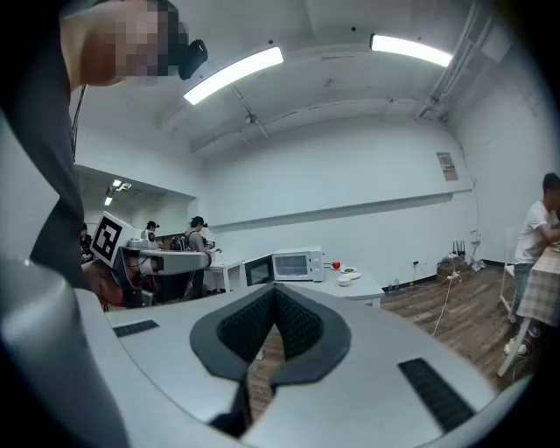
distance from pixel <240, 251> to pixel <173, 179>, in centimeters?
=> 193.0 centimeters
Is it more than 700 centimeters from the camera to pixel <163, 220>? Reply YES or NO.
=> NO
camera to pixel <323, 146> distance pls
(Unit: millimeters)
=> 2041 millimeters
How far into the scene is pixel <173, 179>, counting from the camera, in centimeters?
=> 208.6 centimeters
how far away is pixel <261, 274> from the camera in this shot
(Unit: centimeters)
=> 102.0 centimeters
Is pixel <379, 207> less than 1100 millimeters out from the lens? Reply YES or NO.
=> NO
